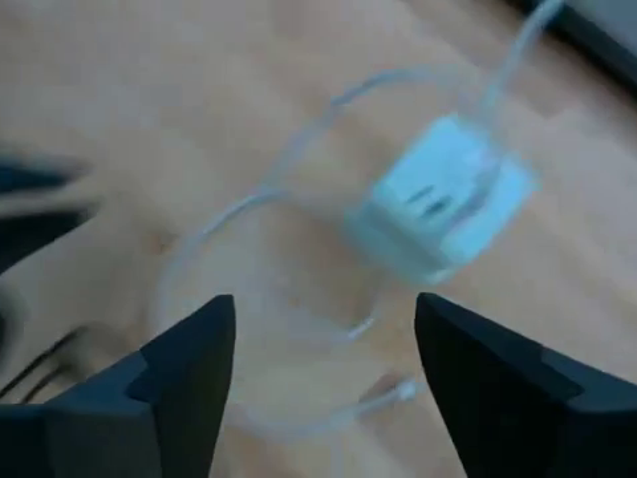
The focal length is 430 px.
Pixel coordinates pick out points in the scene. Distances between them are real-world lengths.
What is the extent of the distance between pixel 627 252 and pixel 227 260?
29.3 centimetres

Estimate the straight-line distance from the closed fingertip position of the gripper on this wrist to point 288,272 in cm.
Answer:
21.8

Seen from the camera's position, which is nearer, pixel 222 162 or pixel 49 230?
pixel 49 230

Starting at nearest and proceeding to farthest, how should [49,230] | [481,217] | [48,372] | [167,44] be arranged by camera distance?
[49,230], [481,217], [48,372], [167,44]

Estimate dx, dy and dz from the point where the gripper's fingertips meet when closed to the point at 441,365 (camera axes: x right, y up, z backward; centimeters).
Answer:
(2.3, -0.8, 1.6)

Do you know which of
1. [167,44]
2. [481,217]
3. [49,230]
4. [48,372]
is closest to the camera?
[49,230]

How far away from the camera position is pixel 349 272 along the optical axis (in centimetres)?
32.5

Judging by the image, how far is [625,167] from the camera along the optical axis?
336mm

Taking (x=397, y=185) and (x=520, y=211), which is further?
(x=520, y=211)

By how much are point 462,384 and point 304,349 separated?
240 mm

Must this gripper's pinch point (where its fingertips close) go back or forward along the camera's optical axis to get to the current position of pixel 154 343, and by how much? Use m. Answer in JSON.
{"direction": "back", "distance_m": 0.035}

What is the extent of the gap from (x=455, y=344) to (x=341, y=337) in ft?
0.777

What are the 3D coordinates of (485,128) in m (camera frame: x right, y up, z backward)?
(0.128, 0.085, -0.341)

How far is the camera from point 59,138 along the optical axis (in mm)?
344

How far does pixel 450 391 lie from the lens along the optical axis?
3.56 inches

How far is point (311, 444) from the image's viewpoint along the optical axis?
306 millimetres

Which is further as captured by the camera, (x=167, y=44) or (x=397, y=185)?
(x=167, y=44)

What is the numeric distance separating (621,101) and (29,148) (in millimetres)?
473

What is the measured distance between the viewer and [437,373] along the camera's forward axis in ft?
0.312

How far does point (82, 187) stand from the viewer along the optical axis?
0.338m

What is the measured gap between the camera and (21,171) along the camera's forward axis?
186 mm

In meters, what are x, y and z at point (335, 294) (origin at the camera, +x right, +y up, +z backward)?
(0.012, -0.041, -0.323)

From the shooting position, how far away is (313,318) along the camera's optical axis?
1.051ft

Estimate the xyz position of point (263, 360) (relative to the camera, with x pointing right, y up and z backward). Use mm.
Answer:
(-41, -89, -316)

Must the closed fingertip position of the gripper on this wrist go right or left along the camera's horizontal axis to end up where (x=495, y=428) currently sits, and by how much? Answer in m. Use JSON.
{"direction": "right", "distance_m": 0.027}

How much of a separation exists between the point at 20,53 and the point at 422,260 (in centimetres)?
37.9

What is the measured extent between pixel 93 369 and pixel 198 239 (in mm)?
126
